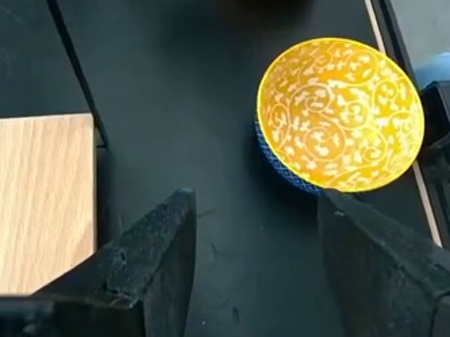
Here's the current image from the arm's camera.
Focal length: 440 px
What lateral offset separates the yellow bowl located at 339,106 from the gripper's fingertips?
(1) left 8.8 centimetres
(2) right 8.8 centimetres
Answer: 2
Would the gripper still be short of the yellow bowl located at 339,106 after advancing 15 centimetres in the direction it points?
(1) Yes
(2) No
Answer: 1
